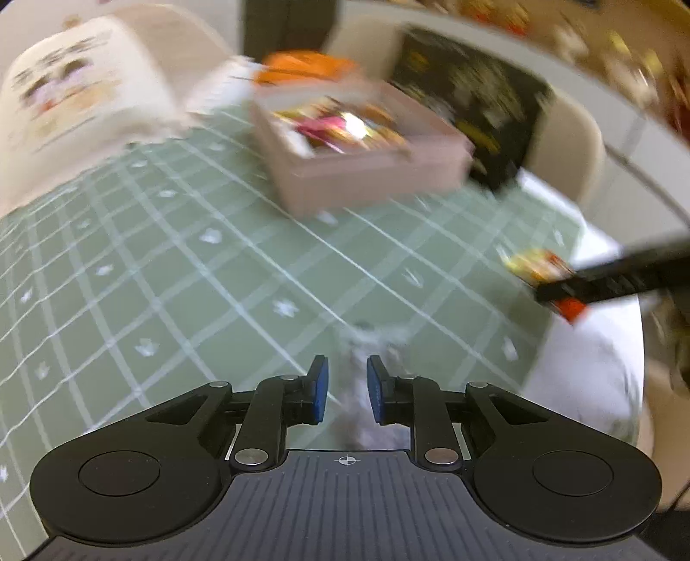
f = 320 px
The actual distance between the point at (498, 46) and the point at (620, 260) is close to 1082 mm.
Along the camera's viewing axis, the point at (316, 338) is 220 mm out.
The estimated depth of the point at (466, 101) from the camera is 338 mm.
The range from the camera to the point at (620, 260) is 138 mm.
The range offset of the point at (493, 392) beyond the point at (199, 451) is 27 mm.
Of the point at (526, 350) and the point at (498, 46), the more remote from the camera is the point at (498, 46).
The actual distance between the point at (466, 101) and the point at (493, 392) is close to 380 mm.
